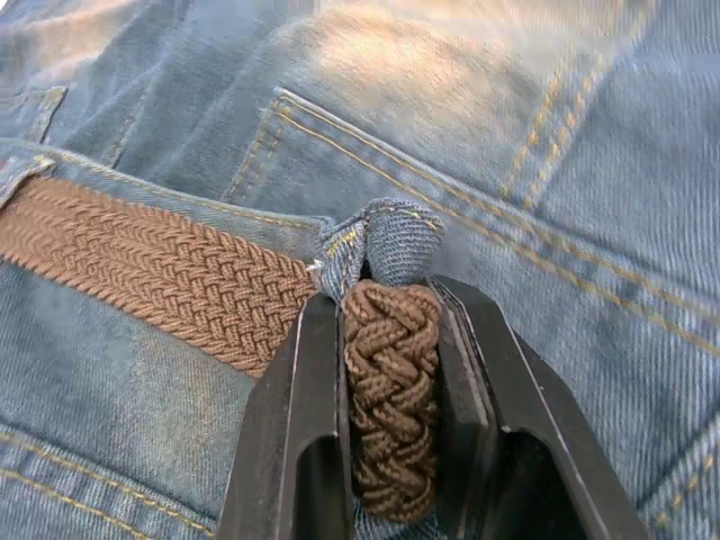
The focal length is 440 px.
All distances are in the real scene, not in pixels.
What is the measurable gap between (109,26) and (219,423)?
16.2 centimetres

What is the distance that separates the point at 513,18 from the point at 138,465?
0.146m

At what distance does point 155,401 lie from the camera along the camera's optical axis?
10.2 centimetres

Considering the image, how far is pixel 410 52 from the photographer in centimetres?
12.4

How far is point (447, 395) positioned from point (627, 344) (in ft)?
0.148

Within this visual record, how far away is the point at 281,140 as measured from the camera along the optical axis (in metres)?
0.127

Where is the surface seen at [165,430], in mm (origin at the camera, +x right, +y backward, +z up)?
(-44, -98, -37)

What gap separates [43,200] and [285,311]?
86 millimetres

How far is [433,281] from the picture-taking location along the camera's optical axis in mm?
83

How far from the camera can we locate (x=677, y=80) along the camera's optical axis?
100 mm

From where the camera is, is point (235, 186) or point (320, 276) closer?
point (320, 276)

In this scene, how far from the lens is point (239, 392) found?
0.097m

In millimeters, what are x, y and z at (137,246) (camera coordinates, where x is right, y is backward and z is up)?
(-56, -111, 5)

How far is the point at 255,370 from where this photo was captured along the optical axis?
93 mm

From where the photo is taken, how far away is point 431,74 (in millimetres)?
120

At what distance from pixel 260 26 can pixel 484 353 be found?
13.5cm

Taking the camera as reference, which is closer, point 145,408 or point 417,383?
point 417,383

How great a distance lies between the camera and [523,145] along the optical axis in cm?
10.6

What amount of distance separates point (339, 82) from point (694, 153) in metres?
0.089

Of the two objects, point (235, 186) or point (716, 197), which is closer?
point (716, 197)

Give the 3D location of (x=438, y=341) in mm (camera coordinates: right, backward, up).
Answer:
(12, -69, -12)
